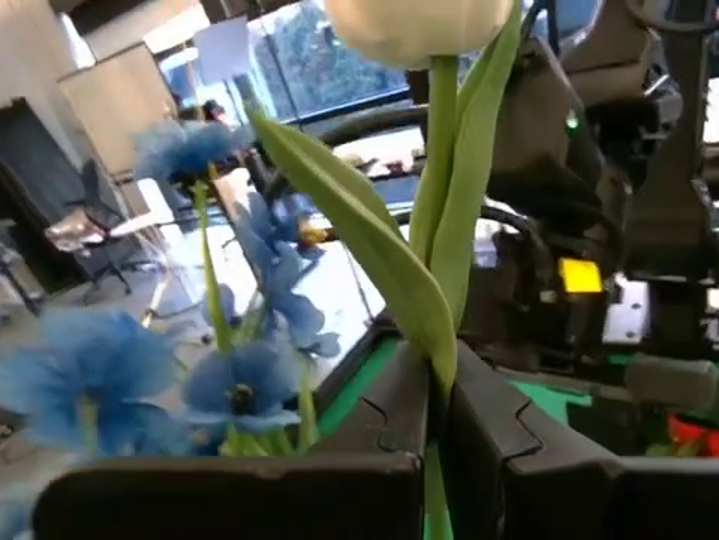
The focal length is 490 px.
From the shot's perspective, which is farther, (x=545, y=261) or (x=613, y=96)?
(x=613, y=96)

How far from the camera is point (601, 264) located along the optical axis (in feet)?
0.738

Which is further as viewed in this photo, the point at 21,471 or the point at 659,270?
the point at 21,471

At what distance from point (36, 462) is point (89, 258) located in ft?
8.810

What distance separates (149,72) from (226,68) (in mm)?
792

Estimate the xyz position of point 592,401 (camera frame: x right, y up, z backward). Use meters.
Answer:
(0.112, -0.063, -0.226)

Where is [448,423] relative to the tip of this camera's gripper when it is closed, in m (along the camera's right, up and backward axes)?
(-0.001, -0.007, 0.024)

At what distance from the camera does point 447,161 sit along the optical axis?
9.7cm

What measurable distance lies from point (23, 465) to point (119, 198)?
277.1 centimetres

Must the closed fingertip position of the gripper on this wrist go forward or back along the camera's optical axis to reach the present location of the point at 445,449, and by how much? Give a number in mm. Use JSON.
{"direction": "back", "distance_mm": 21}

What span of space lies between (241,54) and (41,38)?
2119 millimetres

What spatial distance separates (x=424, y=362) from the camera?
8.8cm

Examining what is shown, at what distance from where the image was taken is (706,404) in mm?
182

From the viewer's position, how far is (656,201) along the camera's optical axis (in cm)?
40.3

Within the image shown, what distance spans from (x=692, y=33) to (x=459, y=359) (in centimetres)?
34.3

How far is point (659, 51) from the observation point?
0.933 feet

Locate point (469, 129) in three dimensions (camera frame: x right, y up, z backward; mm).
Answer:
(22, 28, -97)

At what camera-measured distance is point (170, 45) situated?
13.040 feet

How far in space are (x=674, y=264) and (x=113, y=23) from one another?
4.938 m

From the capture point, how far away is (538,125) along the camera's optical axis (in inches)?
8.31

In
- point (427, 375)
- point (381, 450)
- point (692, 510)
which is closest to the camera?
point (692, 510)

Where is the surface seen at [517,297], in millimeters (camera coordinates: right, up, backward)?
(71, -12, -214)

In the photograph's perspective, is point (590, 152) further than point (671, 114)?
No

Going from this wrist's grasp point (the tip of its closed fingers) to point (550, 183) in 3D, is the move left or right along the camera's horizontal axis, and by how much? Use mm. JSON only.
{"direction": "right", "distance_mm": 67}

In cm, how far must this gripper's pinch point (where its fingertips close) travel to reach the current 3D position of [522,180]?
12.9

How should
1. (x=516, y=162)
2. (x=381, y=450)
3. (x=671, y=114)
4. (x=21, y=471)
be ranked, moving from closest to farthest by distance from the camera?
(x=381, y=450), (x=516, y=162), (x=671, y=114), (x=21, y=471)

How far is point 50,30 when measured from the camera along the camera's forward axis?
4.479 m
